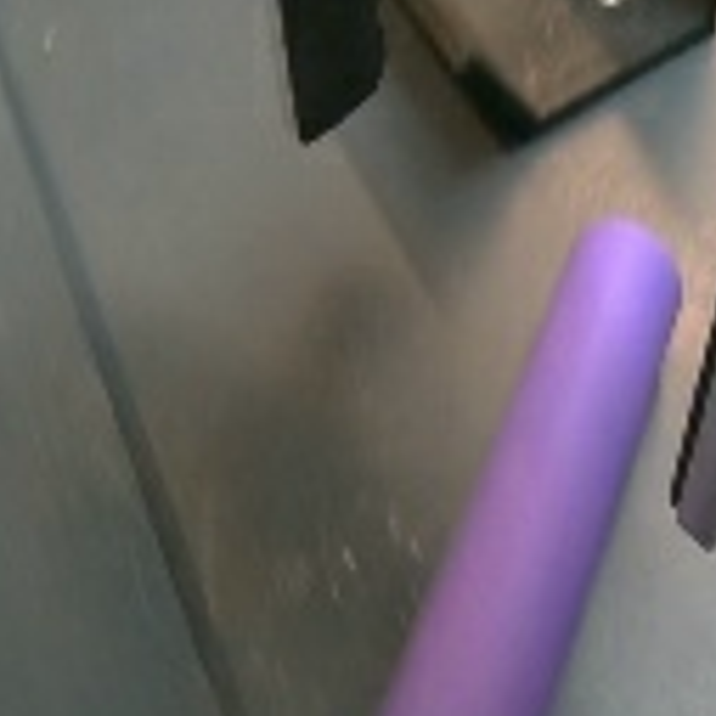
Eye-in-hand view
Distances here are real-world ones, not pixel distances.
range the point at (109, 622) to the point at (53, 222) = 0.132 m
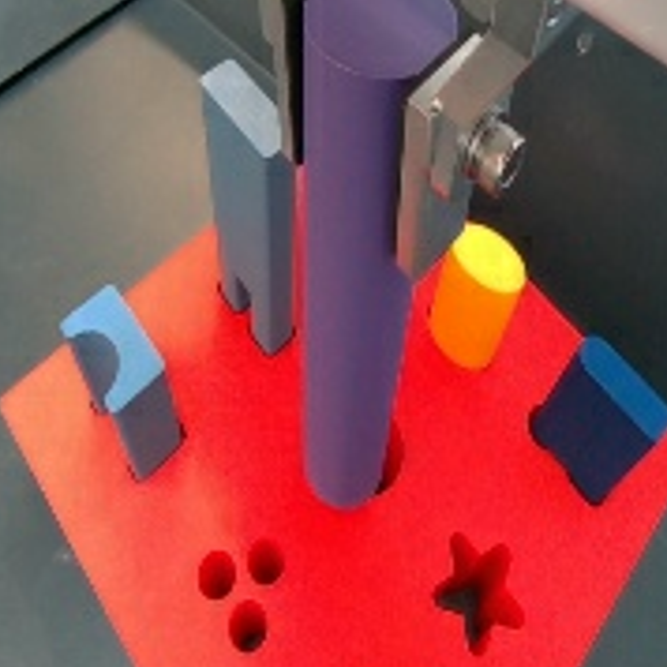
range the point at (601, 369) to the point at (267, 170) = 0.144 m
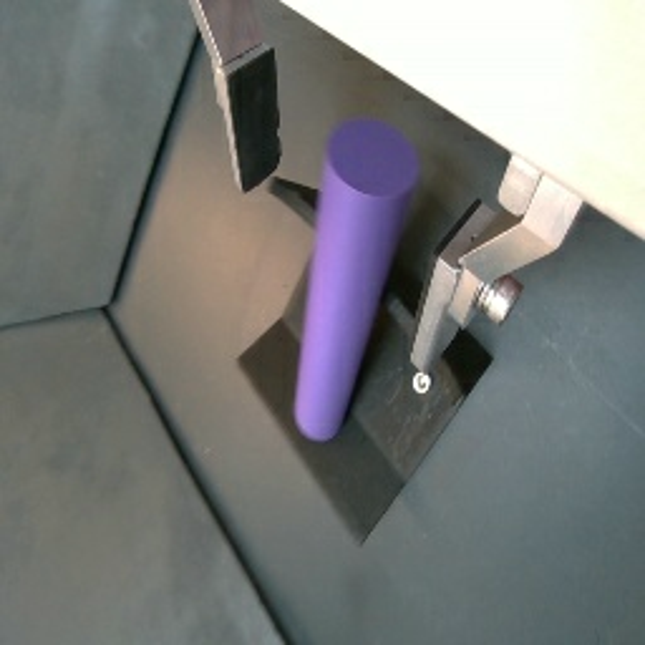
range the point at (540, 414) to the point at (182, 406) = 0.287 m
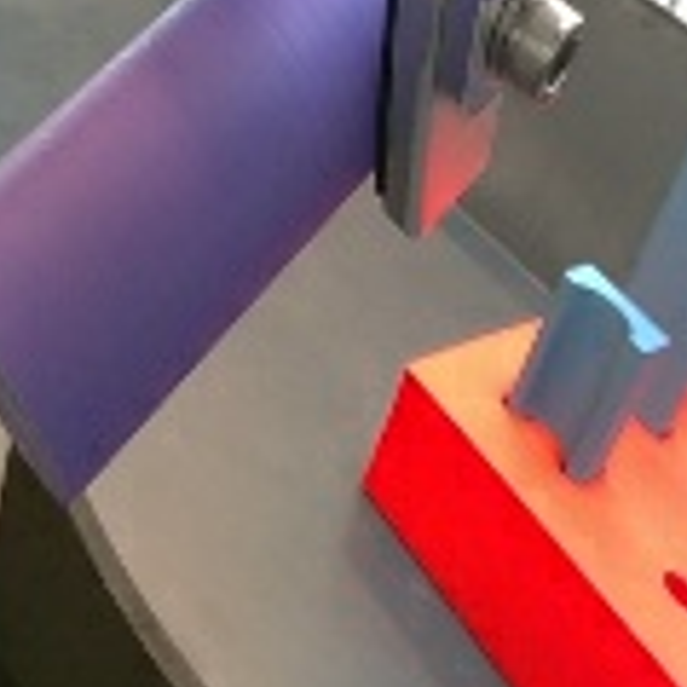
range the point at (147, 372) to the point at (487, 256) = 0.493 m
